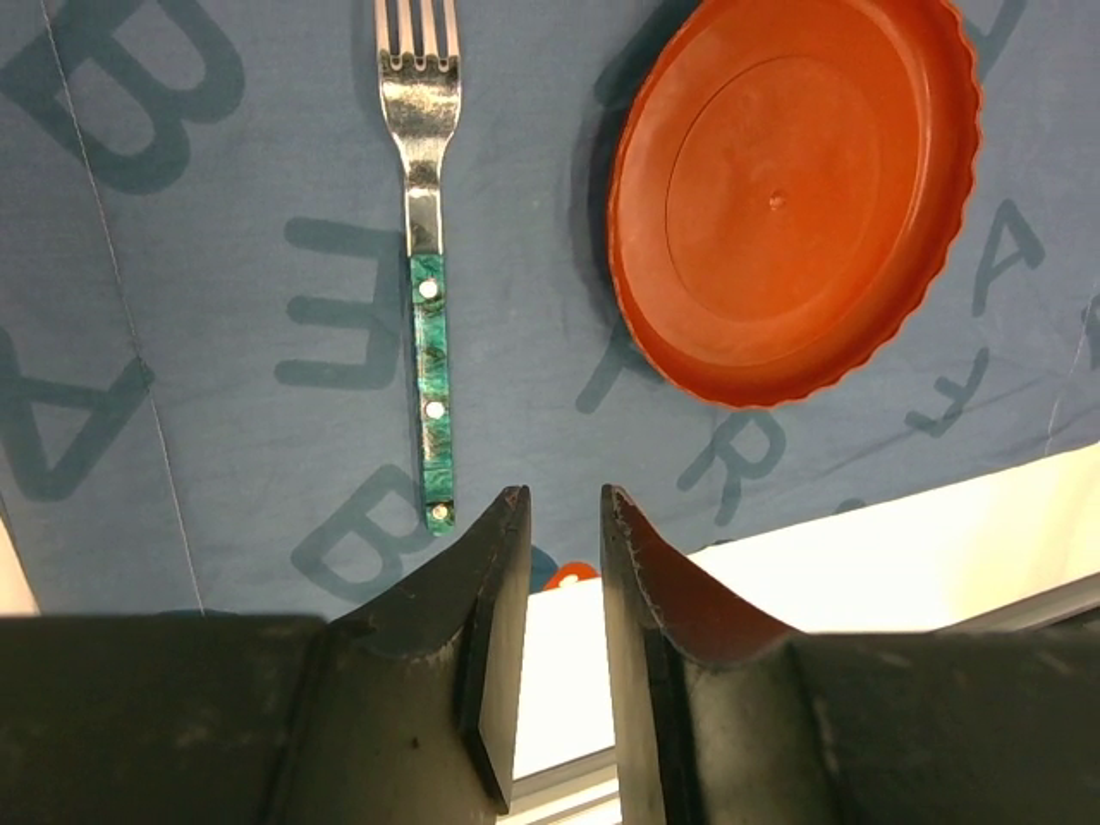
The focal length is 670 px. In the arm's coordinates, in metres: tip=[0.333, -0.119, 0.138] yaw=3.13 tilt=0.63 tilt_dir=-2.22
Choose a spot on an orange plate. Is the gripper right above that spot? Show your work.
Orange plate: pixel (793, 184)
Going straight down, the gripper lands at: (444, 360)
Error right in the picture ≈ 0.150 m
Error up in the picture ≈ 0.057 m
Picture right, in the arm's axes = (cos(yaw), sin(yaw)) = (cos(3.13), sin(3.13)) = (-1.000, 0.012)
Picture up, in the arm's axes = (-sin(yaw), cos(yaw)) = (-0.012, -1.000)
Move = error right · picture right + error up · picture up = 0.150 · (-1.000, 0.012) + 0.057 · (-0.012, -1.000) = (-0.151, -0.055) m
New position = tip + move = (0.333, -0.119) + (-0.151, -0.055) = (0.182, -0.174) m
Length of the move = √((-0.151)² + (-0.055)²) = 0.161 m
Lined up (within 0.02 m)? 0.161 ≥ 0.02, so no
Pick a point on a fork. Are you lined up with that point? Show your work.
Fork: pixel (418, 78)
Going straight down, the gripper lands at: (444, 360)
Error right in the picture ≈ -0.002 m
Error up in the picture ≈ 0.094 m
Picture right, in the arm's axes = (cos(yaw), sin(yaw)) = (cos(3.13), sin(3.13)) = (-1.000, 0.012)
Picture up, in the arm's axes = (-sin(yaw), cos(yaw)) = (-0.012, -1.000)
Move = error right · picture right + error up · picture up = -0.002 · (-1.000, 0.012) + 0.094 · (-0.012, -1.000) = (0.001, -0.094) m
New position = tip + move = (0.333, -0.119) + (0.001, -0.094) = (0.334, -0.213) m
Length of the move = √(0.001² + (-0.094)²) = 0.094 m
Lined up (within 0.02 m)? 0.094 ≥ 0.02, so no
